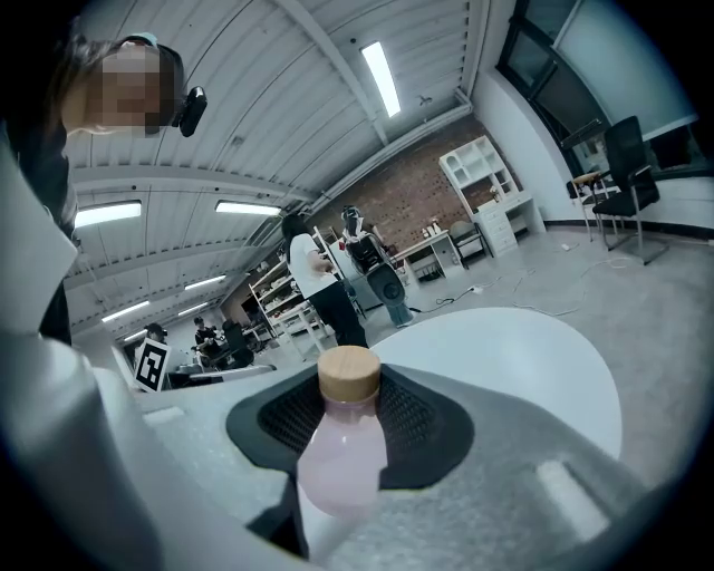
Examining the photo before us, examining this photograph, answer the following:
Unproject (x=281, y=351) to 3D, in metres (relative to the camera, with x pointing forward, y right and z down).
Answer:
(3.601, -1.691, 1.632)

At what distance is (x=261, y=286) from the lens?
179.17 inches

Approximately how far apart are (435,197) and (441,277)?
1.505 m

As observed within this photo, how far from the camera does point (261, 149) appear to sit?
1738mm

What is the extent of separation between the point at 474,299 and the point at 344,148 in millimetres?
3096

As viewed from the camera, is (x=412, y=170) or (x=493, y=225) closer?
(x=493, y=225)

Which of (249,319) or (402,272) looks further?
(249,319)

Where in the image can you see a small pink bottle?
[341,448]

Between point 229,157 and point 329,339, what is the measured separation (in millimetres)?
3139

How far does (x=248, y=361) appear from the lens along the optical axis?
2.349 metres

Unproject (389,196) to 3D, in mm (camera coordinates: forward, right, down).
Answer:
(3141, 713, -1708)

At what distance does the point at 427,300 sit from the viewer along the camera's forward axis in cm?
224.4

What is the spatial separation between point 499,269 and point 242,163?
368.1cm

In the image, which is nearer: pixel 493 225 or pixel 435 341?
pixel 435 341

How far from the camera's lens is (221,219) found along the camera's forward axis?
8.326 feet

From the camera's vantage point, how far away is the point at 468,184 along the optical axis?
2.339 metres

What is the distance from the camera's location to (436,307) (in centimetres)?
191.1

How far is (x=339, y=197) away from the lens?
3.510 meters
